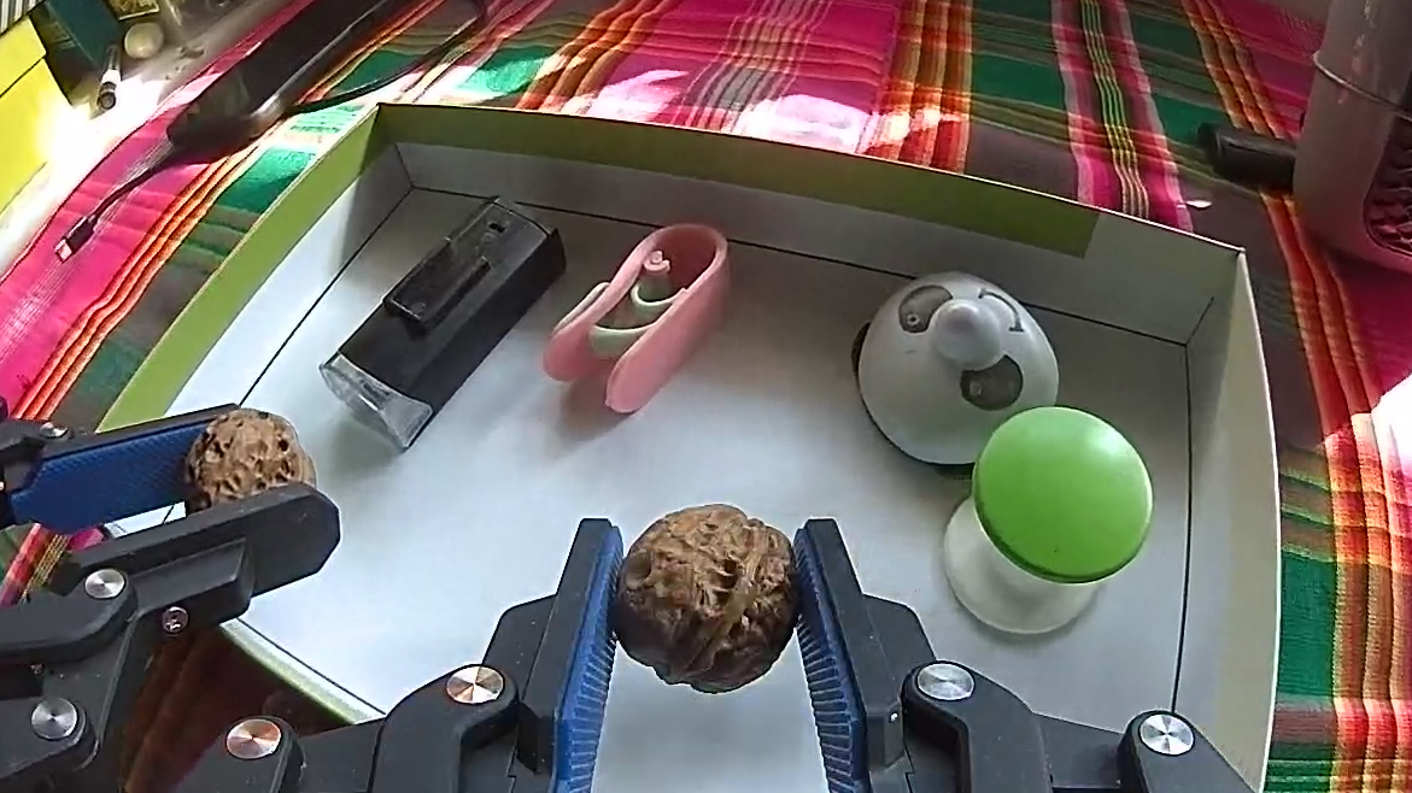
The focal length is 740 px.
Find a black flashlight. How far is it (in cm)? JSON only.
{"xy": [452, 315], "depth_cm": 16.7}
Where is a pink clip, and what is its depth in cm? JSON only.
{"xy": [645, 315], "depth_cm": 16.7}
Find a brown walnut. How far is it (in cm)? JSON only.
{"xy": [247, 456], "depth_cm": 11.8}
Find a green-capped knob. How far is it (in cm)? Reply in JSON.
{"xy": [1061, 501], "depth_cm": 11.0}
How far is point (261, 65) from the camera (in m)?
0.30
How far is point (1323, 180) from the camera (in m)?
0.17
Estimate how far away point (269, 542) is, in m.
0.11
